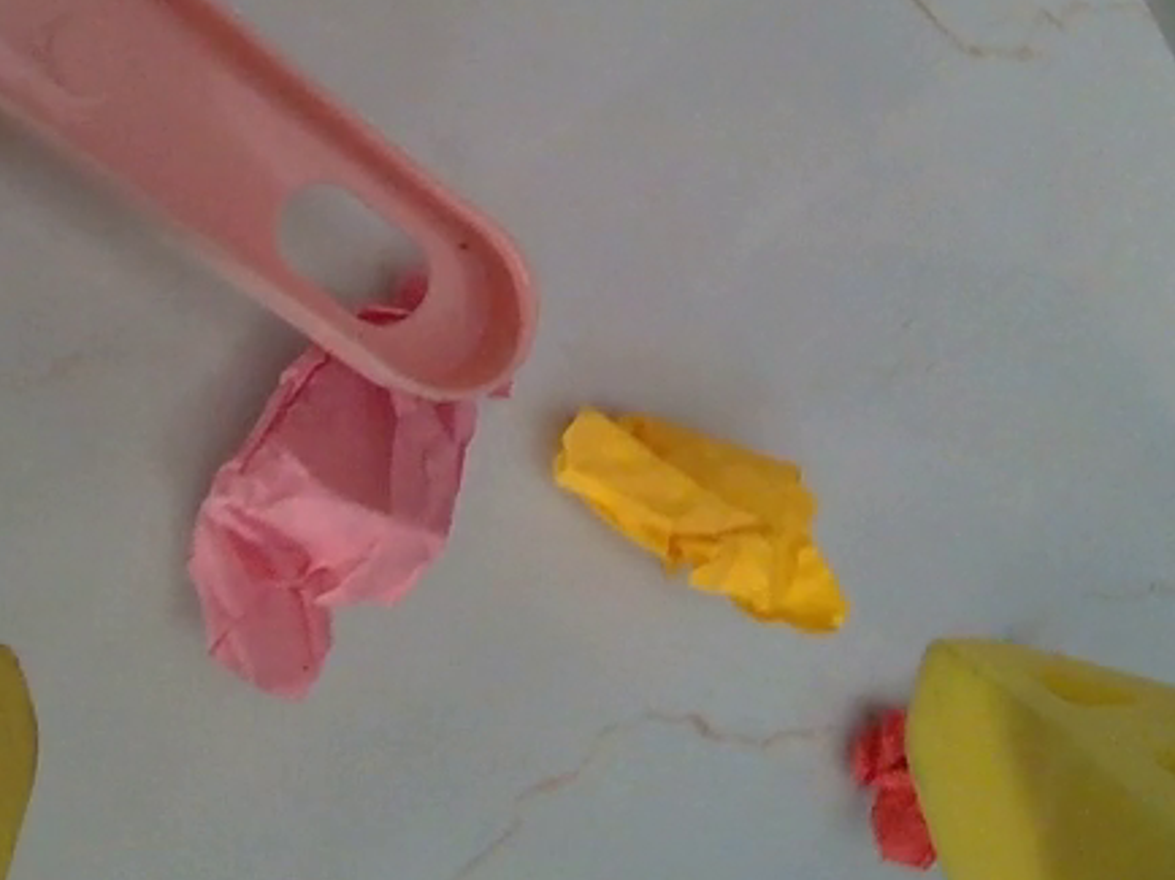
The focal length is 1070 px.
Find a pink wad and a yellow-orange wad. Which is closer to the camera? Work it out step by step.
Pink wad: at (328, 515), depth ≈ 15.5 cm
Yellow-orange wad: at (699, 510), depth ≈ 19.1 cm
Comparison: 15.5 < 19.1
Answer: pink wad
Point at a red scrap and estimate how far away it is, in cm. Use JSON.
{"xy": [889, 786], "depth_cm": 25.4}
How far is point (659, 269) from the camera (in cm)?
21.0
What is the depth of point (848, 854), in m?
0.26
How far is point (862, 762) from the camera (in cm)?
25.5
